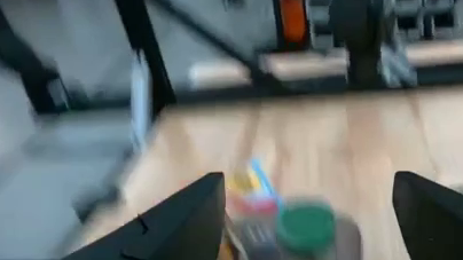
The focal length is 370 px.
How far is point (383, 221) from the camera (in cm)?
39.3
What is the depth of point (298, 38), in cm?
269.7
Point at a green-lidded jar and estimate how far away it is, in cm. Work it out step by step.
Location: (305, 222)
Opposite edges: (279, 246), (334, 243)
Span in pixels = √((334 − 279)² + (246 − 243)²) = 55 px
Actual span ≈ 3.8 cm
Distance from the camera = focal length × actual span / span in pixels = 370 × 3.8 / 55 = 25.6 cm
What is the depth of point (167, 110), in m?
0.68
